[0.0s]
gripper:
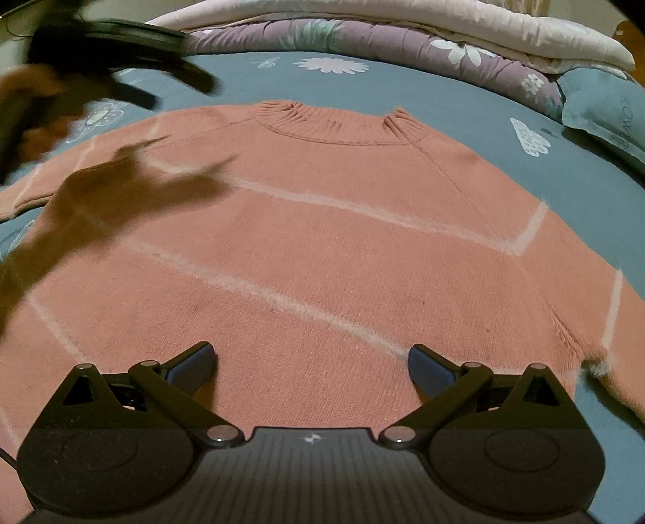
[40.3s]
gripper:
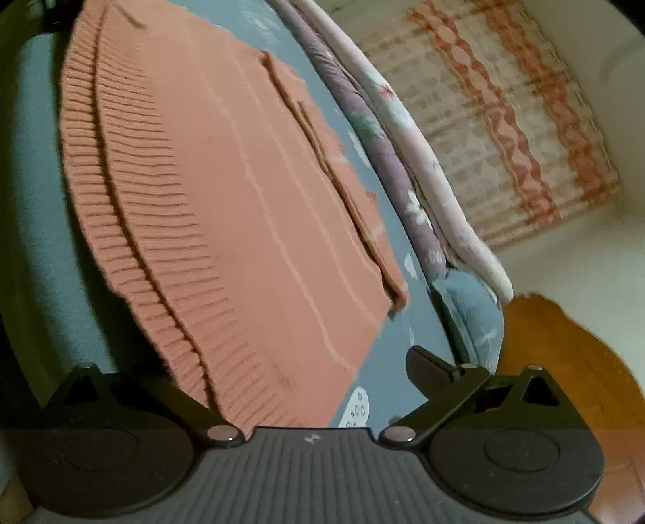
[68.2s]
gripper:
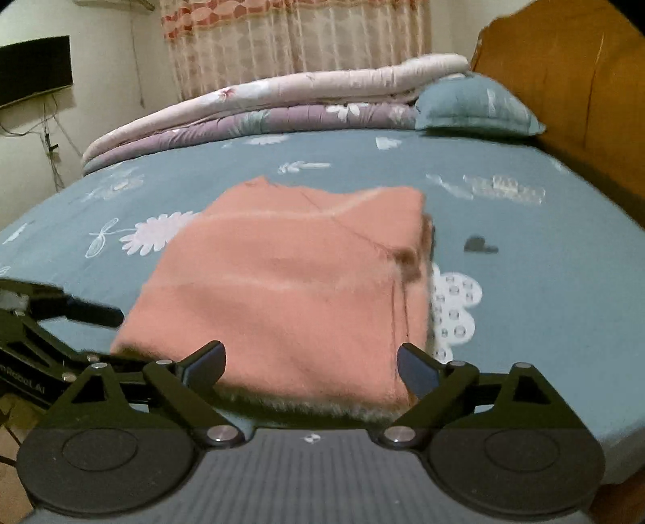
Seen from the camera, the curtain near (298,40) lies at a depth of 196.4 centimeters.
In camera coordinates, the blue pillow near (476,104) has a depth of 69.3 centimeters.
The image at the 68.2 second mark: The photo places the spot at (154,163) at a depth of 88.4 centimeters.
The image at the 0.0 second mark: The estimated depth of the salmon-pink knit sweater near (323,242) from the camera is 18.5 centimeters.
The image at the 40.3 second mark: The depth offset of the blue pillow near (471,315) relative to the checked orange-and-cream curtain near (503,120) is -109.2 centimeters.
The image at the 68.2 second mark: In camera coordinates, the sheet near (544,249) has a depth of 26.8 centimeters.
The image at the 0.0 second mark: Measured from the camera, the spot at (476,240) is 18.1 centimeters away.
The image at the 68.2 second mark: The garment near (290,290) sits 20.2 centimeters from the camera.
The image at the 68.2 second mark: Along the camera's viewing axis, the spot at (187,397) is 7.0 centimeters out.
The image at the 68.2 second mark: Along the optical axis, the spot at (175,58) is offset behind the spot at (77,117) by 65.0 centimeters.
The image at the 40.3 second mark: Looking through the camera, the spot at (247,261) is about 18.7 centimeters away.
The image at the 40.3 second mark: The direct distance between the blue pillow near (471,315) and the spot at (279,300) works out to 86.2 centimeters.
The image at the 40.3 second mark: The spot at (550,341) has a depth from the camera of 95.3 centimeters.
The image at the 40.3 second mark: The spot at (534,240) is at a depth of 213.1 centimeters.
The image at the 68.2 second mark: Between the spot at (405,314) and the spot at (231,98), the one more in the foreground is the spot at (405,314).
